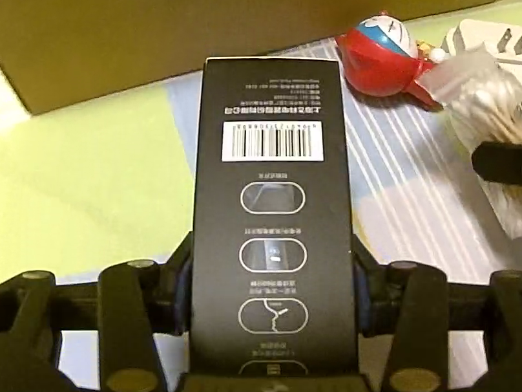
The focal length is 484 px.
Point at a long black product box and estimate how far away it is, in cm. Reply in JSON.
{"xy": [273, 196], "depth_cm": 12.5}
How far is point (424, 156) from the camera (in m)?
0.263
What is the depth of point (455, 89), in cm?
19.5
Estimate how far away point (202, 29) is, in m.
0.246
